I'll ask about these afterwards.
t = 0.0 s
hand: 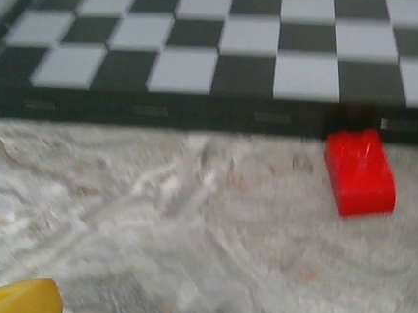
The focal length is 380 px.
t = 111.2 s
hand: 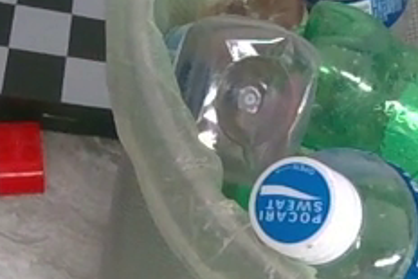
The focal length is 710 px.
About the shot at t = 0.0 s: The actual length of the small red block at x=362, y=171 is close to 53 millimeters.
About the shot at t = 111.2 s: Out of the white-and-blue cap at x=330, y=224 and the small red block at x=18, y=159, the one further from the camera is the small red block.
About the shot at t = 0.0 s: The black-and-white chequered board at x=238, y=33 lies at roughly 270 millimeters from the camera.
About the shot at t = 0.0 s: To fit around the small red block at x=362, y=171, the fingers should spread 35 millimeters.
